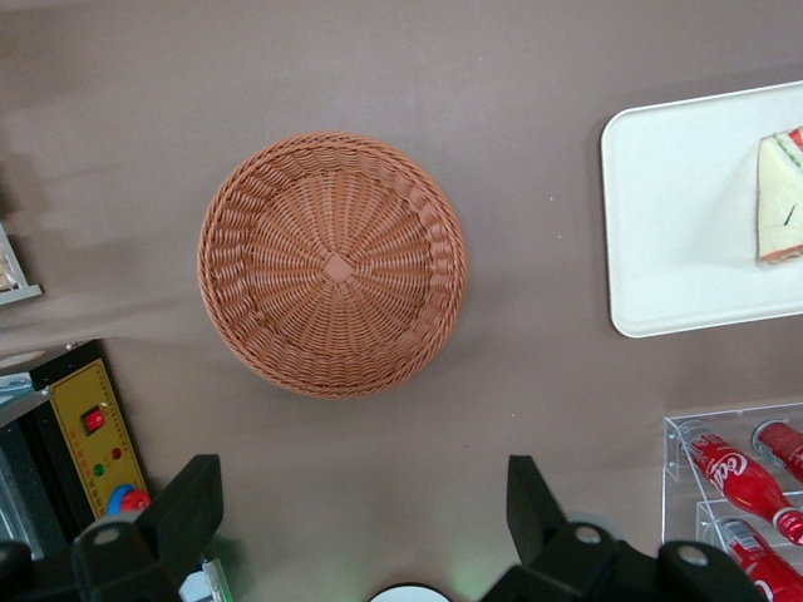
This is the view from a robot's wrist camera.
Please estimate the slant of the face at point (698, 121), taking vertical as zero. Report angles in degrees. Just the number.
90

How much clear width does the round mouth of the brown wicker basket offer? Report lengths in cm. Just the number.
27.3

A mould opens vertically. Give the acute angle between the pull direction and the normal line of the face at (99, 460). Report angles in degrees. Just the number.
88

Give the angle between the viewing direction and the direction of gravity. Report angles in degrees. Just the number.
13

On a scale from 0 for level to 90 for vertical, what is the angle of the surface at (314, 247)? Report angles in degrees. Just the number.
3

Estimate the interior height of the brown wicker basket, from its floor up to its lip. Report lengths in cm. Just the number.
4.4

